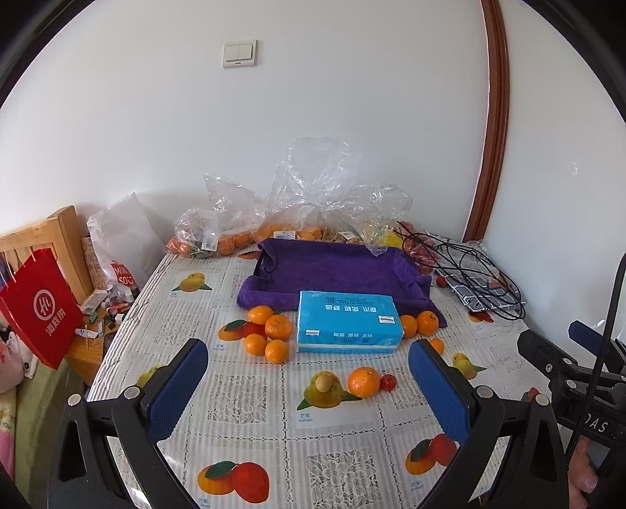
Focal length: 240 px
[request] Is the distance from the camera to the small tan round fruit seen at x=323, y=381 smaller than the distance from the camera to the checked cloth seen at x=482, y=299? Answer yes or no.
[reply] Yes
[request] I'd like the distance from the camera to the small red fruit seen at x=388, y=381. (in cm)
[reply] Approximately 29.5cm
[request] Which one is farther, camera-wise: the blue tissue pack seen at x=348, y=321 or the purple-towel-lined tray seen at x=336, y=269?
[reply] The purple-towel-lined tray
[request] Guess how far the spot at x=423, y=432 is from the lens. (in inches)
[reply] Approximately 9.4in
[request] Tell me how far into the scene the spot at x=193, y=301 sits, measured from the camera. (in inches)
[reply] Approximately 16.6in
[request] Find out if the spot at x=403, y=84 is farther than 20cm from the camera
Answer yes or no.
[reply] Yes
